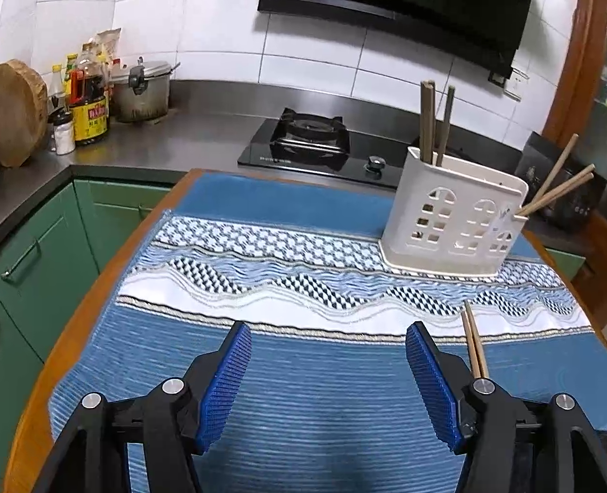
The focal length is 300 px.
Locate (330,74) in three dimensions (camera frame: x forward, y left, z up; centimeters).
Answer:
(90.1, -8.3, 58.9)

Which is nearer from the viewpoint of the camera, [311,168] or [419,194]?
[419,194]

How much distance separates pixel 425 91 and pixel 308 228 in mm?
243

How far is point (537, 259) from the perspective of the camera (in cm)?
45.1

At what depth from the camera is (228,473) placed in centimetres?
15.9

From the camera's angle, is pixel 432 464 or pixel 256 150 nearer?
pixel 432 464

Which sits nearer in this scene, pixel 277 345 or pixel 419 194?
pixel 277 345

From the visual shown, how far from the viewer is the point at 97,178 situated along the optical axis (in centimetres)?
58.2

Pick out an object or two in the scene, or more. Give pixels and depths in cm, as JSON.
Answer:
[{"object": "gas hob", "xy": [308, 143], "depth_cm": 74.1}]

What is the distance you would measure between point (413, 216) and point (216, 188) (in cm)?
32.0

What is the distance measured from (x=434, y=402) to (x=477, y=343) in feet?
0.832

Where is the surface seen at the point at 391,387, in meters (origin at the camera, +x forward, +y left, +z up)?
(0.233, -0.075, -0.124)

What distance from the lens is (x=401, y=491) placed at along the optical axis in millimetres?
157

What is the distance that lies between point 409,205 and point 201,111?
3.005ft

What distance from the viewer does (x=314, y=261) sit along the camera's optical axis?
358mm

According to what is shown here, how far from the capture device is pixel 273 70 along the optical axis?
2.953 feet

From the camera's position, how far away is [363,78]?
90.0cm

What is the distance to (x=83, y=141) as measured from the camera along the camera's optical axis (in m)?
0.632
